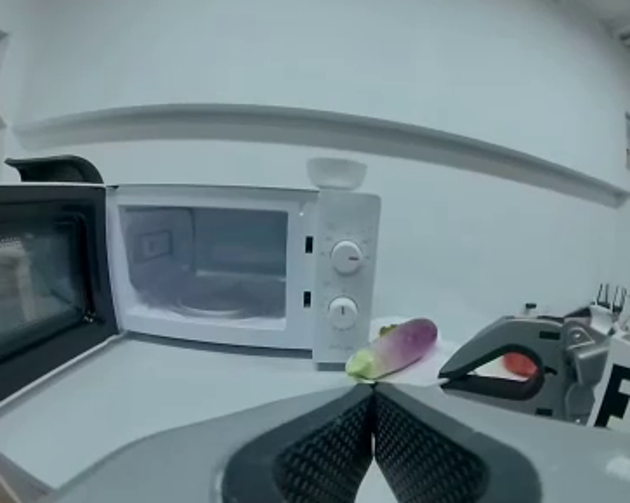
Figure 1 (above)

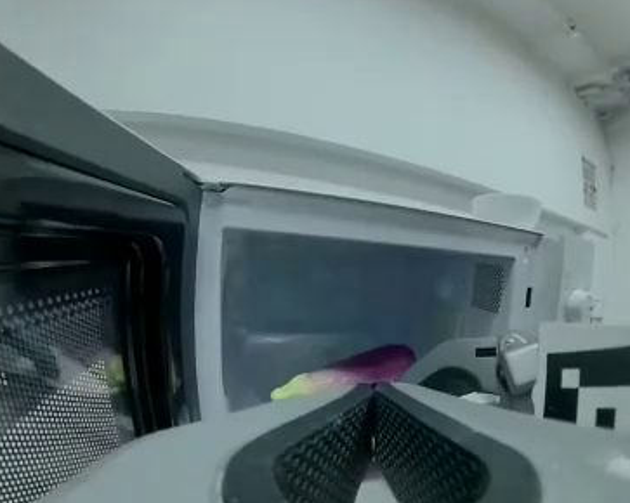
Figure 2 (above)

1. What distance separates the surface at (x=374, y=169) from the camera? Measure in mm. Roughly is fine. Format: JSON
{"estimate_mm": 1391}
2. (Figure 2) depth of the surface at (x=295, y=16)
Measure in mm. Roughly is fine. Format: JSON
{"estimate_mm": 1152}
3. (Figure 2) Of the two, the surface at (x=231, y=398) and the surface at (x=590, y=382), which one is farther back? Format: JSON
{"estimate": "surface at (x=231, y=398)"}
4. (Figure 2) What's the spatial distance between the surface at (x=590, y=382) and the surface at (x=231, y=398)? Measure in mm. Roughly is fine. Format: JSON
{"estimate_mm": 309}
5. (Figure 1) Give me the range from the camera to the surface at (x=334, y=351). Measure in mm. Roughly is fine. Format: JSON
{"estimate_mm": 366}
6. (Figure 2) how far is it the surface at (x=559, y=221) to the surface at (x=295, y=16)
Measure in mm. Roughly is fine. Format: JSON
{"estimate_mm": 2581}
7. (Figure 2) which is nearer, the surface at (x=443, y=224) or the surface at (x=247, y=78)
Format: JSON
{"estimate": "surface at (x=443, y=224)"}
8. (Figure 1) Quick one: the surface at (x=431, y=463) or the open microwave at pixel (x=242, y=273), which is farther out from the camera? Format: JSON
{"estimate": "open microwave at pixel (x=242, y=273)"}
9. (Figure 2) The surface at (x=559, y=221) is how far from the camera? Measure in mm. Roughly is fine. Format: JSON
{"estimate_mm": 1707}
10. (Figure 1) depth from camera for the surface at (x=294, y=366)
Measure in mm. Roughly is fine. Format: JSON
{"estimate_mm": 389}
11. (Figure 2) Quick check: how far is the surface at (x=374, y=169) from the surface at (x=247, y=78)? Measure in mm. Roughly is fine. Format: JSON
{"estimate_mm": 789}
